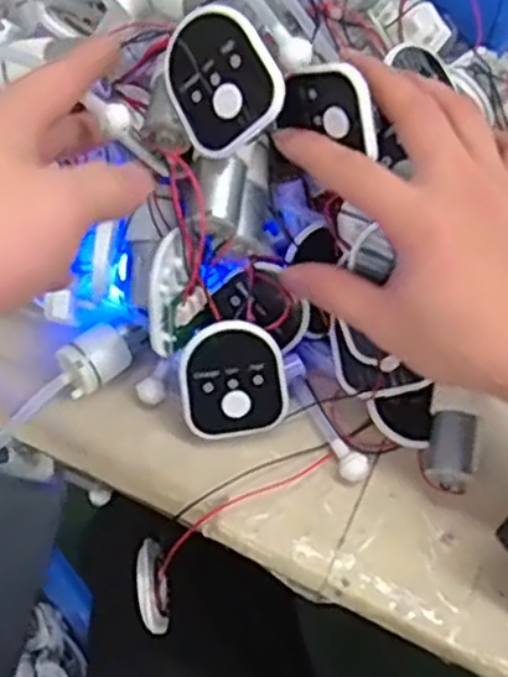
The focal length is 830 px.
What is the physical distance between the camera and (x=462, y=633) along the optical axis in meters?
0.373

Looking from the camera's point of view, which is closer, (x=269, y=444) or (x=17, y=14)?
(x=269, y=444)

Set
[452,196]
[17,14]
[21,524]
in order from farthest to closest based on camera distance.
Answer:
[17,14], [452,196], [21,524]

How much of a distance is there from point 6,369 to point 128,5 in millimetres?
190

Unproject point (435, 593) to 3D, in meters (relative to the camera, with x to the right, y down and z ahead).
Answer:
(0.081, 0.115, 0.379)

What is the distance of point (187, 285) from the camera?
1.248ft

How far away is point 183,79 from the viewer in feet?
1.186

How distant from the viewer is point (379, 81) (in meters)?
0.371

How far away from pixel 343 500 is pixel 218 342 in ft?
0.318

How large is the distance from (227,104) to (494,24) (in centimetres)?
25.4

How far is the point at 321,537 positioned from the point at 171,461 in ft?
0.260

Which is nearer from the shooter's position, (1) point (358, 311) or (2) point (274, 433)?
(1) point (358, 311)

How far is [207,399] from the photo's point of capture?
39.2 centimetres

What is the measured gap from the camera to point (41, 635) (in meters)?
1.014

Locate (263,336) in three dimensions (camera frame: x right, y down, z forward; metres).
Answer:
(0.004, -0.001, 0.384)

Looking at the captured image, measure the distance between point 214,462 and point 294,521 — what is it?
0.047 meters

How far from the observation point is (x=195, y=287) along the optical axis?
38.3 cm

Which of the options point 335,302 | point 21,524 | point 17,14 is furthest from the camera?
point 17,14

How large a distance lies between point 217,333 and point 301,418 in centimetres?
7.0

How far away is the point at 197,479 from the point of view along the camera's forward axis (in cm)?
39.4

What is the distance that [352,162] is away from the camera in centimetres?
35.7

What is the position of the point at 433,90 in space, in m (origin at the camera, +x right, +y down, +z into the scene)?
(0.078, -0.109, 0.369)
